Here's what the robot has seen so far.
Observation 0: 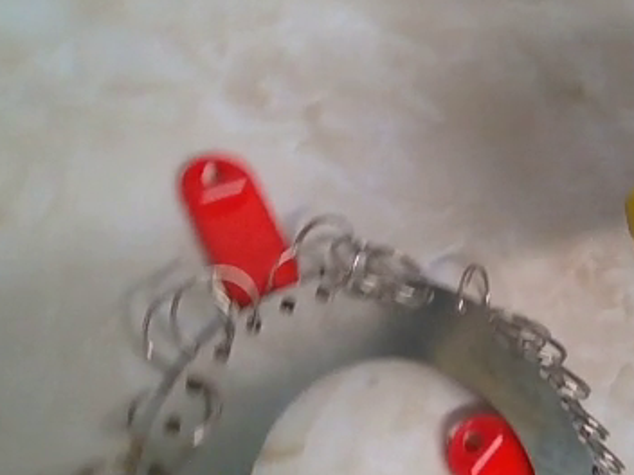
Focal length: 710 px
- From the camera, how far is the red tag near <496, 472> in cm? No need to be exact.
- 20 cm
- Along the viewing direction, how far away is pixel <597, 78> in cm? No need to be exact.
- 31 cm
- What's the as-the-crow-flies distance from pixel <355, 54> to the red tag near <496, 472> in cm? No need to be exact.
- 15 cm
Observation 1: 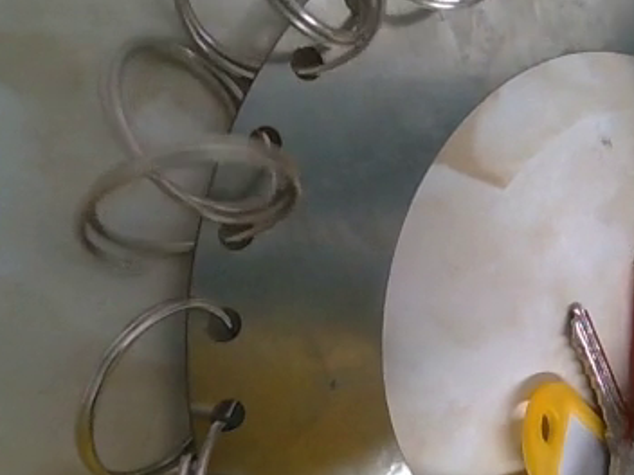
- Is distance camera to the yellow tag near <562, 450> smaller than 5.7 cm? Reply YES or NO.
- NO
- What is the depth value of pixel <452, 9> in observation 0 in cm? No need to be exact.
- 29 cm
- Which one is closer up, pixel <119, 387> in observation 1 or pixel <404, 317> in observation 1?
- pixel <119, 387> in observation 1
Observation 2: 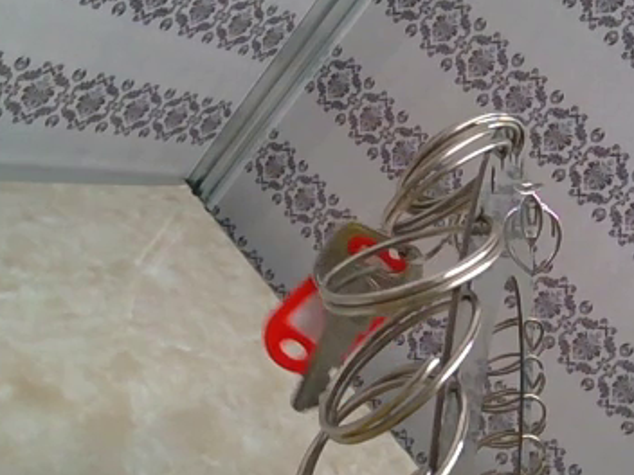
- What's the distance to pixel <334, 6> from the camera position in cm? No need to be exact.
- 84 cm
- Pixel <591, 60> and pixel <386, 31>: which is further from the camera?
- pixel <386, 31>
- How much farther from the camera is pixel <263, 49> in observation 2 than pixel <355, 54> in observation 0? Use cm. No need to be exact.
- 59 cm
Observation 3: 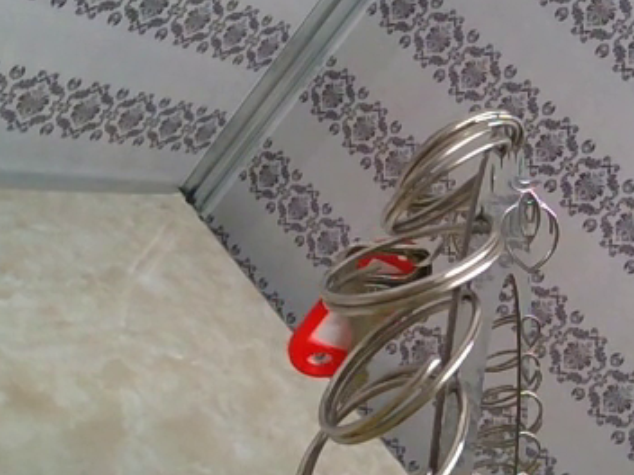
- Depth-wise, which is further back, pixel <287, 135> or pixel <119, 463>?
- pixel <287, 135>
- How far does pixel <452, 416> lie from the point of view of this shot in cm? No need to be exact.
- 8 cm
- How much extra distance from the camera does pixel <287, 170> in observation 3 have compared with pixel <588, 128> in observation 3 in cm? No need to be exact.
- 20 cm
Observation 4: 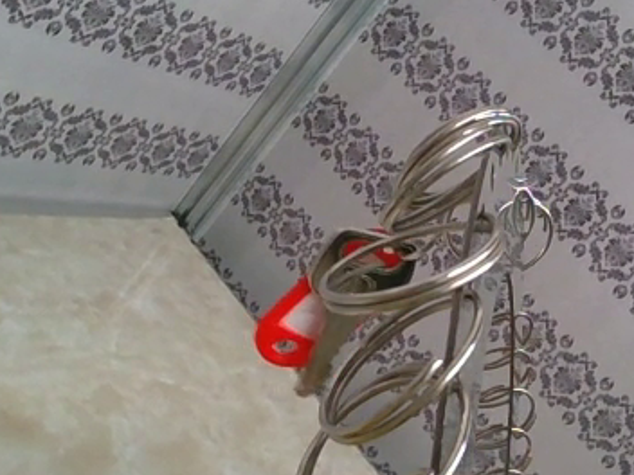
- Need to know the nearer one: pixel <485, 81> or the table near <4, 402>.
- the table near <4, 402>
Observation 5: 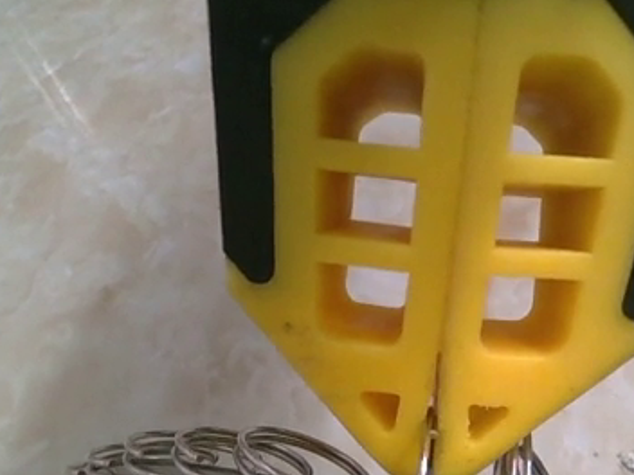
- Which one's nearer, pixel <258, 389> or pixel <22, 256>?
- pixel <258, 389>
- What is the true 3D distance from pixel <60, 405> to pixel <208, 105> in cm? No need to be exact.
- 21 cm
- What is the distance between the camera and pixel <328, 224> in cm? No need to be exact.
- 8 cm
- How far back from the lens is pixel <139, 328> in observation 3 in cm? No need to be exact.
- 66 cm
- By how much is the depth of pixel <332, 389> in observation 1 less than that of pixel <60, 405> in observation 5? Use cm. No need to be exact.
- 24 cm
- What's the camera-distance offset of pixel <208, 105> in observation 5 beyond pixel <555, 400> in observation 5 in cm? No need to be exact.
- 39 cm
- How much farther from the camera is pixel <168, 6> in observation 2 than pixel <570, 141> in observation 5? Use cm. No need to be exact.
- 63 cm
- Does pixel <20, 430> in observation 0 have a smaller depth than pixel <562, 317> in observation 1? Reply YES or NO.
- NO
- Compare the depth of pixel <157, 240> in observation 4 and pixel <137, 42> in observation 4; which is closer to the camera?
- pixel <137, 42> in observation 4
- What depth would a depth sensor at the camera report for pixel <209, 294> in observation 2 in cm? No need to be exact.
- 75 cm
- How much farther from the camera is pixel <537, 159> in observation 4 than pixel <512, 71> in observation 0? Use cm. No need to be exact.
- 45 cm
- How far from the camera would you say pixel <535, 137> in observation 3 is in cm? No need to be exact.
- 74 cm
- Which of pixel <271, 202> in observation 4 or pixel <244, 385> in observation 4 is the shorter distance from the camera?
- pixel <244, 385> in observation 4
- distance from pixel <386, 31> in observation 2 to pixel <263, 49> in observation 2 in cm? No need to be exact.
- 14 cm
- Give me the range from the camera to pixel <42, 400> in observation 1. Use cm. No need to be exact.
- 8 cm
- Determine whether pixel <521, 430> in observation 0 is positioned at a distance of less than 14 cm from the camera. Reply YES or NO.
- NO
